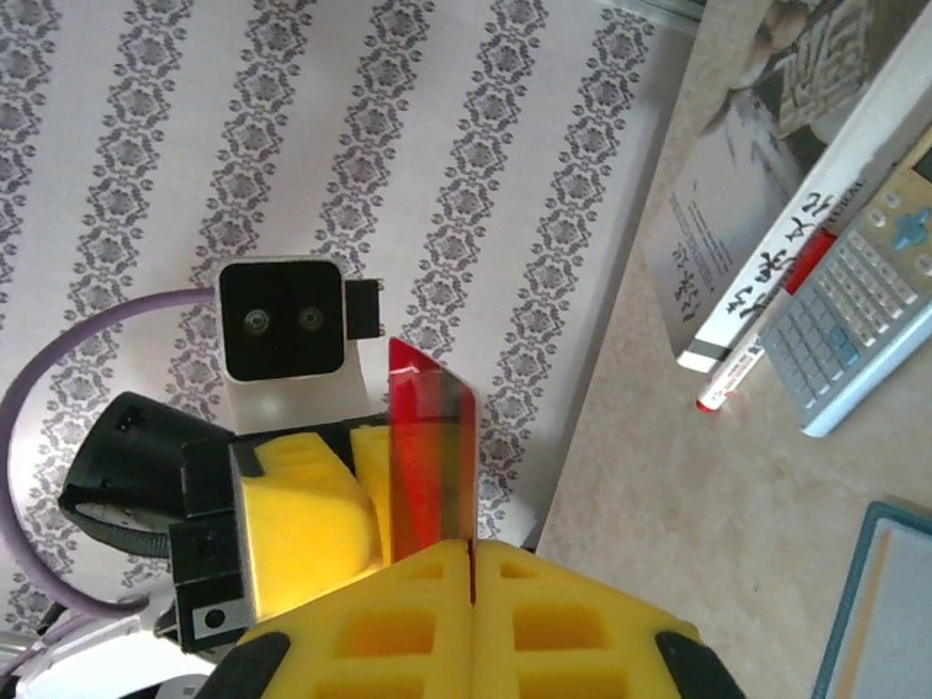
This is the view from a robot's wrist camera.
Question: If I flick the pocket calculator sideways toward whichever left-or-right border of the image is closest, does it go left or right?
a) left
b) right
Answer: b

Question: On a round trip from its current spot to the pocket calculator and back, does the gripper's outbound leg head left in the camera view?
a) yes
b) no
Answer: b

